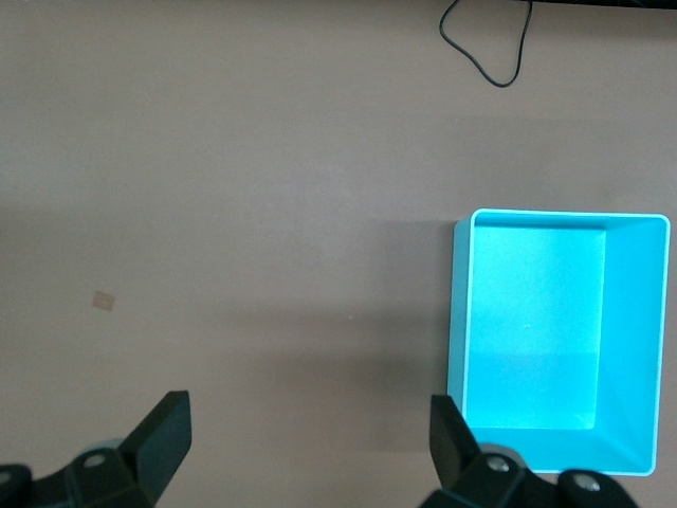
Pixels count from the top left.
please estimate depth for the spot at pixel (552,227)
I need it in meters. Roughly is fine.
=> 0.57 meters
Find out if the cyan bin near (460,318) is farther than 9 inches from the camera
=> yes
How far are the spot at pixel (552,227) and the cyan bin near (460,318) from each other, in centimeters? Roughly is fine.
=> 20 centimeters
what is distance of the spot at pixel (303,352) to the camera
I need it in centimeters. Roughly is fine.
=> 58 centimeters
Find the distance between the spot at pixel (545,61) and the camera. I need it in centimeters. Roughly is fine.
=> 57 centimeters
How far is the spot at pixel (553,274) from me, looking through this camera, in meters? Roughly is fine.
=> 0.58 meters
